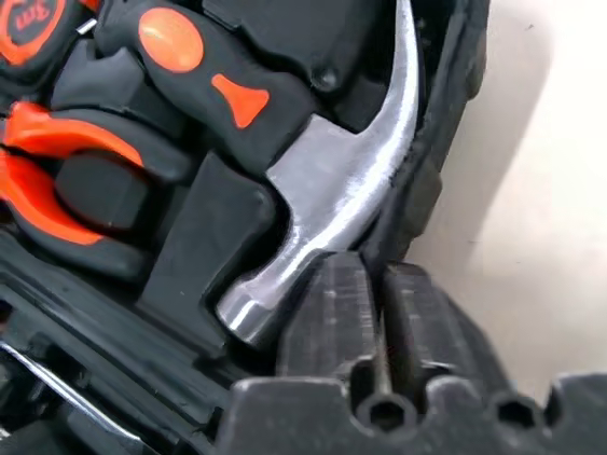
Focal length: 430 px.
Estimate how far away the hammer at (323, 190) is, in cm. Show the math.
True size ~ 8.1 cm
Endpoints: (222, 322), (419, 66)
Apparent size = sqrt((419 - 222)**2 + (322 - 66)**2) = 323 px
Distance from the camera = focal length * true size / apparent size = 430 * 8.1 / 323 = 10.8 cm
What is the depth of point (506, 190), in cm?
12.1
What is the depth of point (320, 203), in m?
0.114
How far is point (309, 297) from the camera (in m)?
0.071
